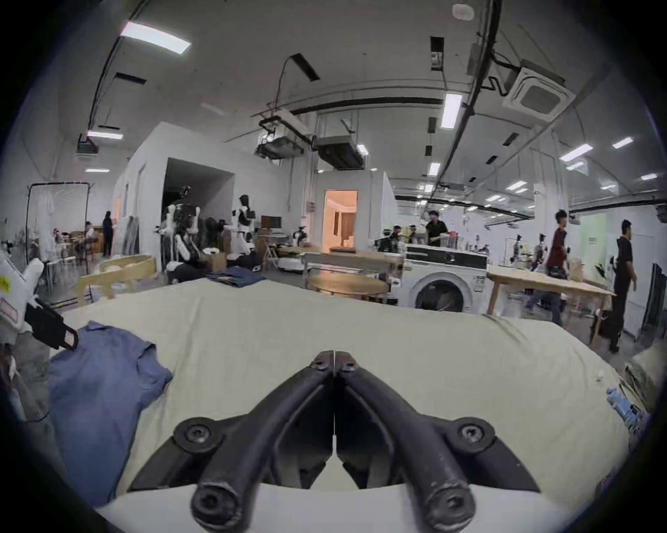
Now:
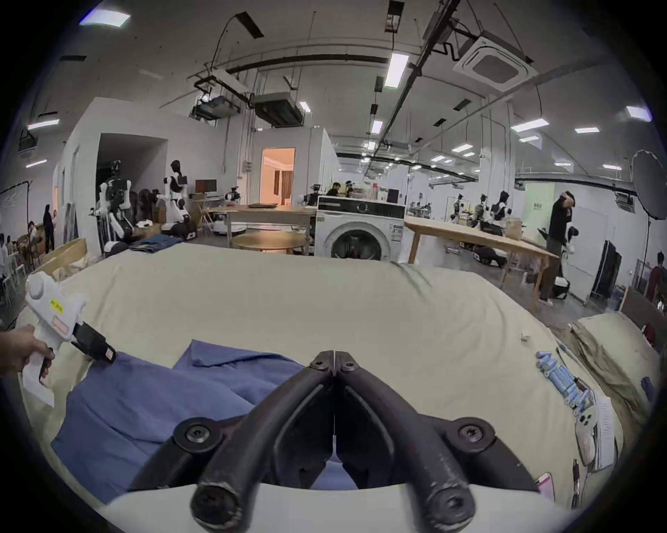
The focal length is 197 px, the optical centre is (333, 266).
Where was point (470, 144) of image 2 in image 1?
[524, 180]
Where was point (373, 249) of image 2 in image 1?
[451, 298]
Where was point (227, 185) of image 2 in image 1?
[293, 223]
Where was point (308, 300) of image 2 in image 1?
[435, 358]
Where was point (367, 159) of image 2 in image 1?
[424, 202]
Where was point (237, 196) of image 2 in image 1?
[304, 235]
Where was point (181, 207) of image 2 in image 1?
[248, 240]
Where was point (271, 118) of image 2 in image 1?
[333, 161]
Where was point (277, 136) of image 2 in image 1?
[339, 179]
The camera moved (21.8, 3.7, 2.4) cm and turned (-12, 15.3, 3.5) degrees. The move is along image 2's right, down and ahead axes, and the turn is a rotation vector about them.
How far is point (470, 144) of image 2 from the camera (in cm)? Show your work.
Match in image 1: (524, 180)
Lens distortion: too large to triangulate
Estimated depth ≈ 496.8 cm
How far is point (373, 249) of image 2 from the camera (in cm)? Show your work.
Match in image 1: (451, 298)
Lens distortion: too large to triangulate
Estimated depth ≈ 133.6 cm
